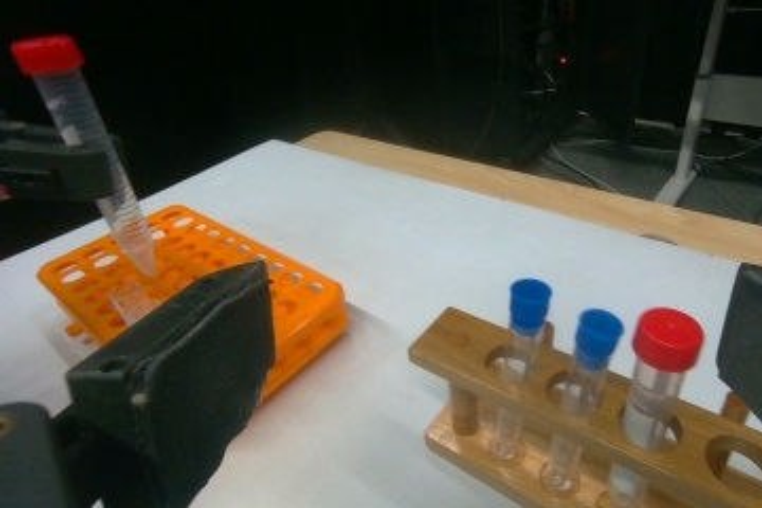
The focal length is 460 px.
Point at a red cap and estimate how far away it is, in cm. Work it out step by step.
Position in the image: (667, 339)
Opposite edges: (658, 369), (677, 312)
Size in pixels = √((677 - 658)² + (369 - 312)²) = 60 px
Real size ≈ 2.0 cm
Depth = focal length × real size / size in pixels = 460 × 2.0 / 60 = 15.3 cm
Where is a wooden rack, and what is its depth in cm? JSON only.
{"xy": [460, 348], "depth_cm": 21.3}
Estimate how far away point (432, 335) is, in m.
0.221
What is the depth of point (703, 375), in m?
0.287
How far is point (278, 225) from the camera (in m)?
0.487
